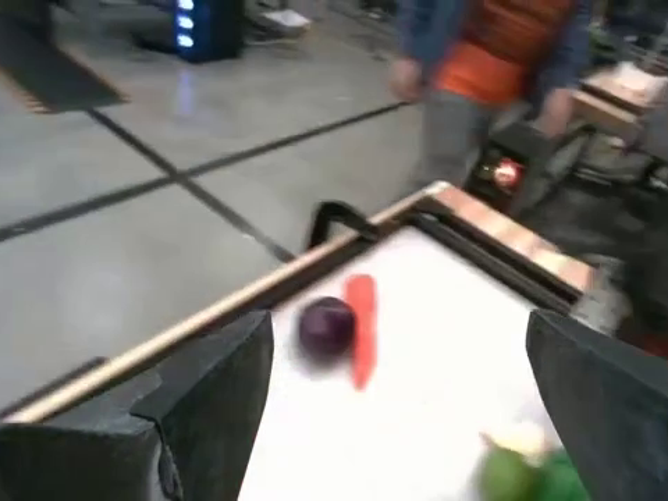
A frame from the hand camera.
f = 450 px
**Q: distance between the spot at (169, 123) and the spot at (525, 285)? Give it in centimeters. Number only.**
241.4

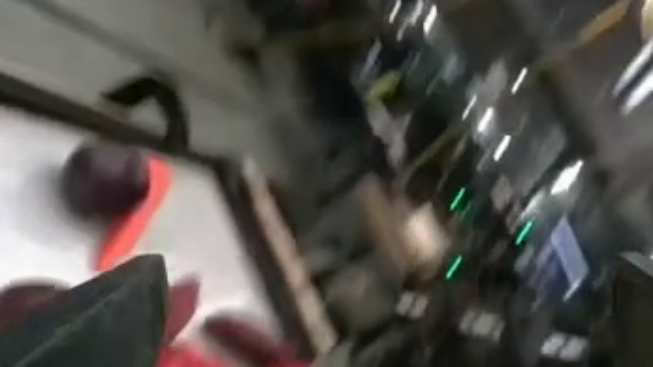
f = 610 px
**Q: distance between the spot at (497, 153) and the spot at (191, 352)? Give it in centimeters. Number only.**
427.6

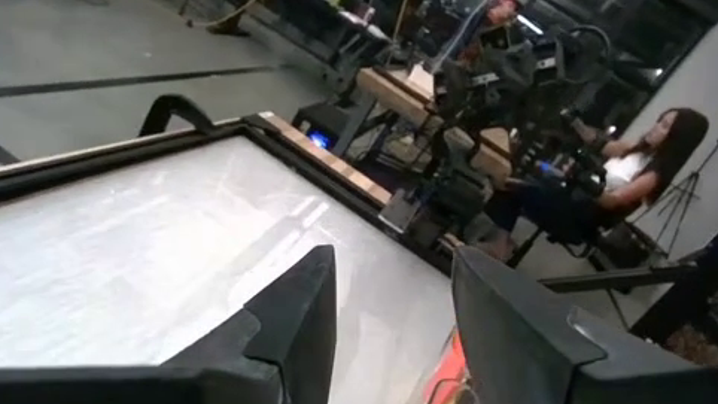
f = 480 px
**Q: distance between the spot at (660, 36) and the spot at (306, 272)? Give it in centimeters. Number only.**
554.4

